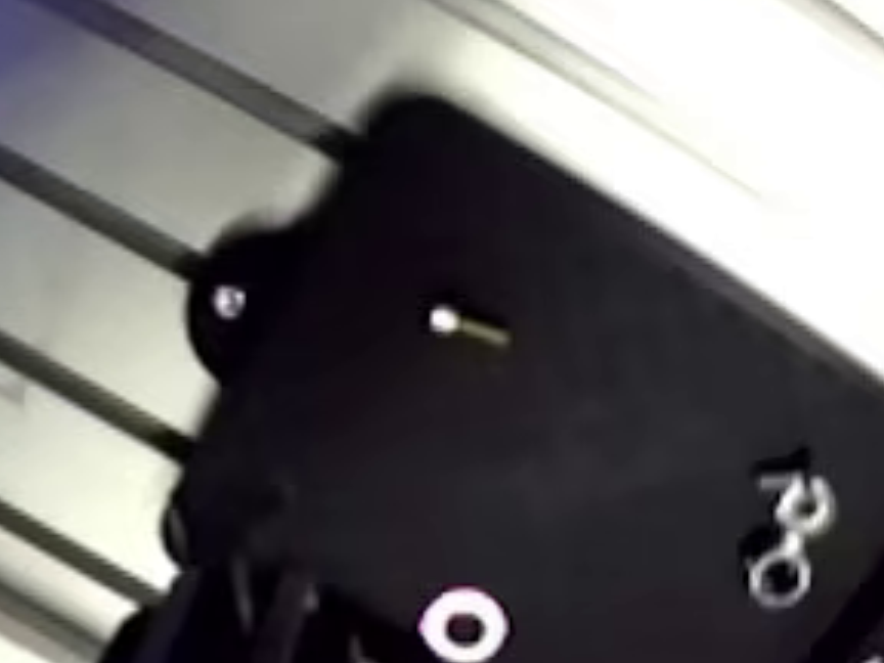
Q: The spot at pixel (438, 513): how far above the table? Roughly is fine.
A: Roughly 0.00 m
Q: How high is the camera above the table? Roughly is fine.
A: Roughly 0.32 m
